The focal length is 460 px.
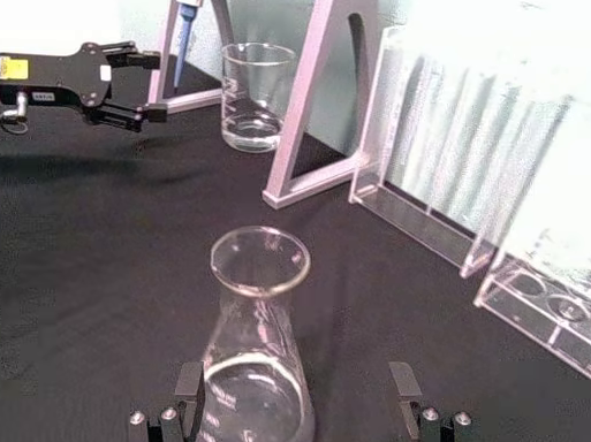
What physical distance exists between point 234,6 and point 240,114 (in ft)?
0.79

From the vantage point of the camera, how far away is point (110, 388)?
30.0 cm

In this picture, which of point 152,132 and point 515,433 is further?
point 152,132

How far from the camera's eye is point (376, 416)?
305mm

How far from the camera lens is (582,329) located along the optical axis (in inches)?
13.89

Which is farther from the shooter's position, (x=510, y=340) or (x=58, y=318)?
(x=510, y=340)

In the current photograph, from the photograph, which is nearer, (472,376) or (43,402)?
(43,402)

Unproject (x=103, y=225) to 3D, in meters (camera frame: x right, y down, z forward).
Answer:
(-0.190, 0.004, 0.440)

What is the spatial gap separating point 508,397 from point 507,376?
1.9 cm

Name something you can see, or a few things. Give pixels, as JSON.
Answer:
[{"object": "beaker", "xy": [255, 94]}, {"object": "flask", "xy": [255, 353]}]

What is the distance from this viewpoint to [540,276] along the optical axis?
0.40 metres

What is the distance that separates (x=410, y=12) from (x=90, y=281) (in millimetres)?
408

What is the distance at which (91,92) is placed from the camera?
1.338 ft

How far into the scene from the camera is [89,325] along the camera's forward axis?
0.34m

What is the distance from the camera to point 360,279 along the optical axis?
16.34 inches

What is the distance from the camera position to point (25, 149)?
0.54 metres

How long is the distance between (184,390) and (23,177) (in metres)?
0.45

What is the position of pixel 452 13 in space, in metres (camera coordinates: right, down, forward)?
(0.148, -0.197, 0.439)
